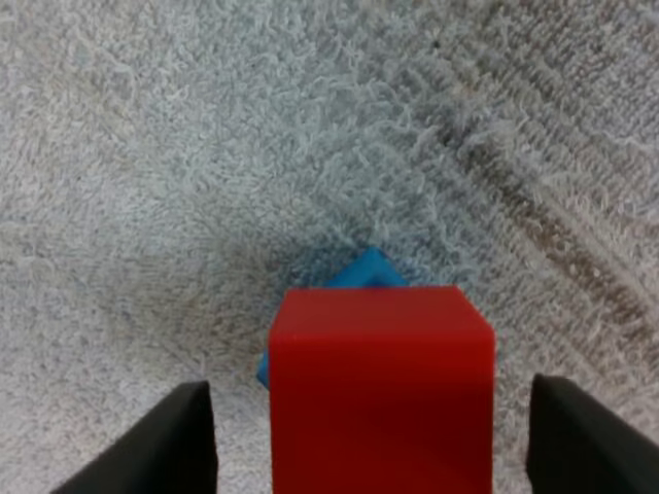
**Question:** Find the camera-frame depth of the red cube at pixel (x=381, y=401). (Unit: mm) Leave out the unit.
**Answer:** 94

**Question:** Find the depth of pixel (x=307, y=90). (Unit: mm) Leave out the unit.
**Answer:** 168

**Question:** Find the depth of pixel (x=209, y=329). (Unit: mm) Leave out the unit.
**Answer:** 185

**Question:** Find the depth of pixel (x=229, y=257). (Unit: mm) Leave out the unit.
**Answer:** 180

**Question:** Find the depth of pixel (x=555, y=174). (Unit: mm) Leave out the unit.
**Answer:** 172

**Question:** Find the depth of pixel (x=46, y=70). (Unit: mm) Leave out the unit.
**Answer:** 168

